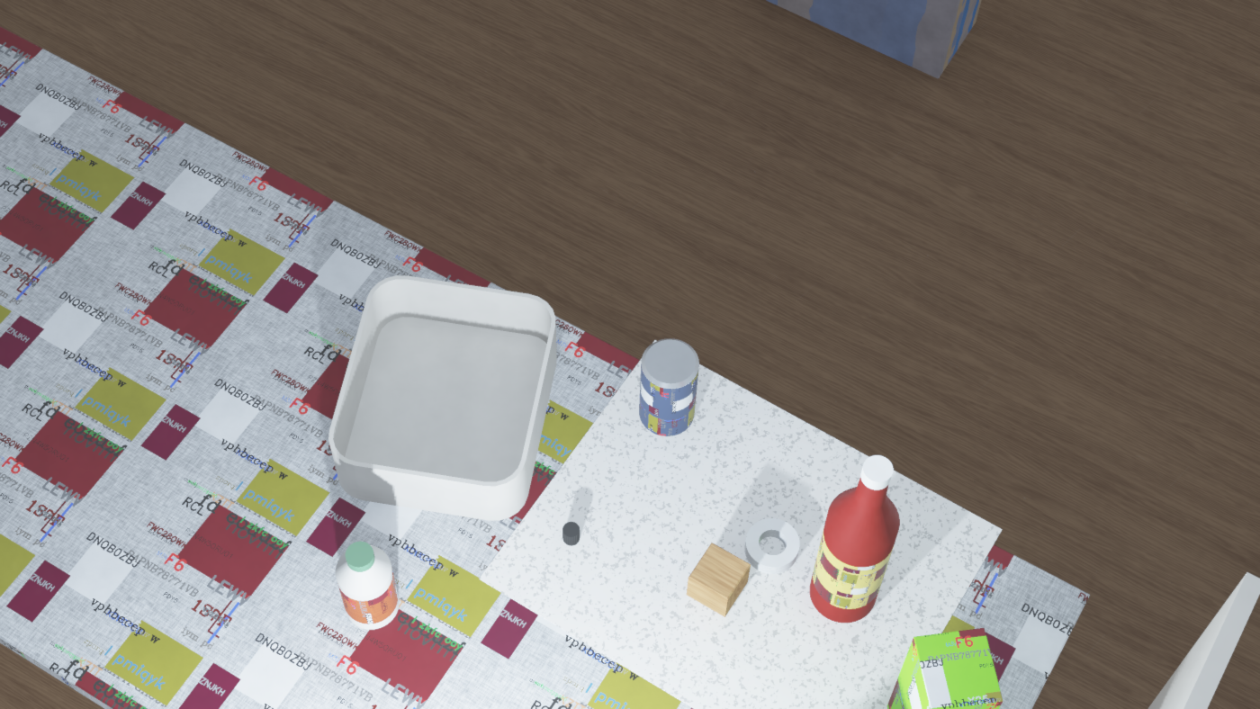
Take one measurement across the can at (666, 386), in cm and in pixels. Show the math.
Real size ≈ 6.4 cm
Edge pixels: (639, 385), (695, 388)
Apparent size = √((695 - 639)² + (388 - 385)²) = 56 px
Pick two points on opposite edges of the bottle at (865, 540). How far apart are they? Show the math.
Real size ≈ 7.3 cm
Edge pixels: (824, 530), (893, 547)
Apparent size = √((893 - 824)² + (547 - 530)²) = 71 px
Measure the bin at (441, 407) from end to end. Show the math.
Real size ≈ 27.6 cm
Edge pixels: (425, 509), (461, 283)
Apparent size = √((461 - 425)² + (509 - 283)²) = 229 px
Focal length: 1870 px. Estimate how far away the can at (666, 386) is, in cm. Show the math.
Depth = focal length · real size / apparent size = 1870 · 6.4 / 56 = 213.7 cm
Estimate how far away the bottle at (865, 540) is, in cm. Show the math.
Depth = focal length · real size / apparent size = 1870 · 7.3 / 71 = 192.3 cm
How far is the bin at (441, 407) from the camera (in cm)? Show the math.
Depth = focal length · real size / apparent size = 1870 · 27.6 / 229 = 225.4 cm
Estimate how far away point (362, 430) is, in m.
2.201
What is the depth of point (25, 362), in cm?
224.4
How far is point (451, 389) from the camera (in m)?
2.232
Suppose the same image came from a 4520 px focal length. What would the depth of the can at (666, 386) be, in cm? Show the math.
Depth = focal length · real size / apparent size = 4520 · 6.4 / 56 = 516.6 cm
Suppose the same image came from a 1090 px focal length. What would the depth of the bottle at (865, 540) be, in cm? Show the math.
Depth = focal length · real size / apparent size = 1090 · 7.3 / 71 = 112.1 cm
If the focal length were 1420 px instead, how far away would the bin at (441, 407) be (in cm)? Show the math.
Depth = focal length · real size / apparent size = 1420 · 27.6 / 229 = 171.1 cm
